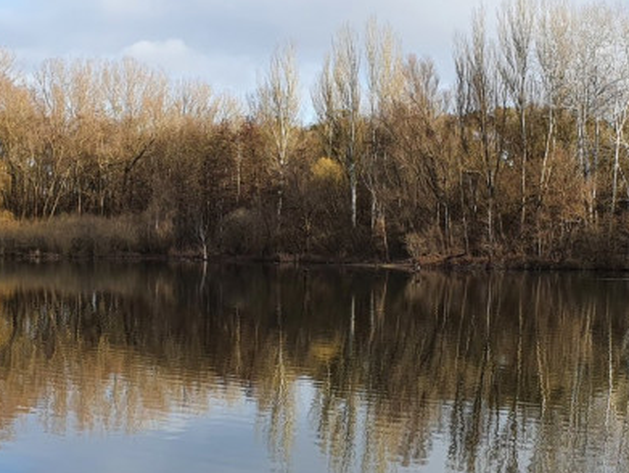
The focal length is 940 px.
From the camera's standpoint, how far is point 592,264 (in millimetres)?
42682

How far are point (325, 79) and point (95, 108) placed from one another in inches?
604

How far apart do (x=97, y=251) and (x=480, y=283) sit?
25893 mm

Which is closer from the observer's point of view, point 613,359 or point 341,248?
point 613,359

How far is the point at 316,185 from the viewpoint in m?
50.2

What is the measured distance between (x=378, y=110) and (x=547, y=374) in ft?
118

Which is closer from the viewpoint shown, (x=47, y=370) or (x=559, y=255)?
(x=47, y=370)

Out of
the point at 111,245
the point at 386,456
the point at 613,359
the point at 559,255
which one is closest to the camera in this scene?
the point at 386,456

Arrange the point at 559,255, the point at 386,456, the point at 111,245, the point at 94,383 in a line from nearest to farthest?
1. the point at 386,456
2. the point at 94,383
3. the point at 559,255
4. the point at 111,245

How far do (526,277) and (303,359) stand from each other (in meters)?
25.4

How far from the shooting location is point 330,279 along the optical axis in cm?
3819

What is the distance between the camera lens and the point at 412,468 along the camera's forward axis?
866cm

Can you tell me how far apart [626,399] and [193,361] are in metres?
6.84

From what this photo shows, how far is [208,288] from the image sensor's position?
104 feet

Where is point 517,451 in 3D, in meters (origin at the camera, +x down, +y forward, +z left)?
(2.18, 9.32, -2.06)

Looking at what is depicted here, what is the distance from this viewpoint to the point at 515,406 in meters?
11.6

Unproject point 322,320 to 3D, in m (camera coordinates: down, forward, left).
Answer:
(1.96, 21.67, -0.19)

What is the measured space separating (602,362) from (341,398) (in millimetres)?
5466

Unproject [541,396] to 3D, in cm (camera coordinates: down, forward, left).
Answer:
(214, 1236, -305)

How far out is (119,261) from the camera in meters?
52.1

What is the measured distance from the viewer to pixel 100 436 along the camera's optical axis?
32.7ft

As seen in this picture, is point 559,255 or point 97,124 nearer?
point 559,255

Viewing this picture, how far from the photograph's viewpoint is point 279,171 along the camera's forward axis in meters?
51.7
